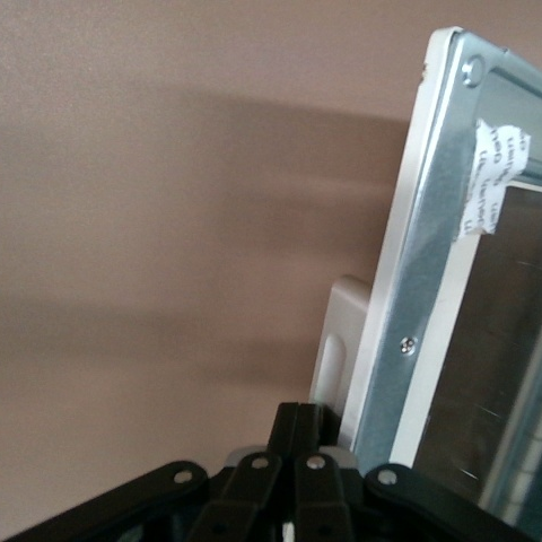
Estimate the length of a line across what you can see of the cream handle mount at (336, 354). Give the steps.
Real size ≈ 4.8 cm
Edge pixels: (325, 403), (354, 279)
Size in the image = sqrt((354 - 325)^2 + (403 - 279)^2) = 127 px
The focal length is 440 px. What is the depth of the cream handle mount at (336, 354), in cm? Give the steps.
Distance from the camera = focal length * real size / size in the image = 440 * 4.8 / 127 = 16.6 cm
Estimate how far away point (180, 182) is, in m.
0.22
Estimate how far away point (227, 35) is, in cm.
20.4
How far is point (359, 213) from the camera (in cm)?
23.8
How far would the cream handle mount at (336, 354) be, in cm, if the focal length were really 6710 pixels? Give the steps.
Distance from the camera = focal length * real size / size in the image = 6710 * 4.8 / 127 = 253.6 cm
